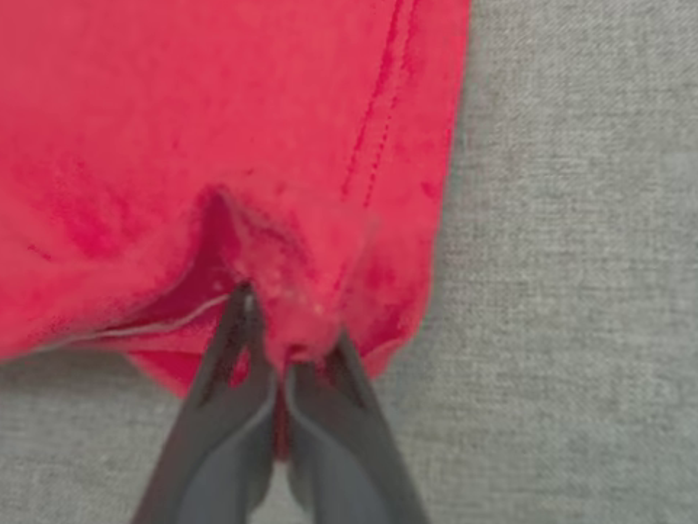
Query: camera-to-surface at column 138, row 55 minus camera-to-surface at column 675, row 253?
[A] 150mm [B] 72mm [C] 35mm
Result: [C] 35mm
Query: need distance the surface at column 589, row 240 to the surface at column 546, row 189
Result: 13mm
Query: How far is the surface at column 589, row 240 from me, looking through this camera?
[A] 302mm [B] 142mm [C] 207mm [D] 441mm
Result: [B] 142mm
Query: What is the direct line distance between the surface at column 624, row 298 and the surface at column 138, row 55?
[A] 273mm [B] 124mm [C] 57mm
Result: [B] 124mm
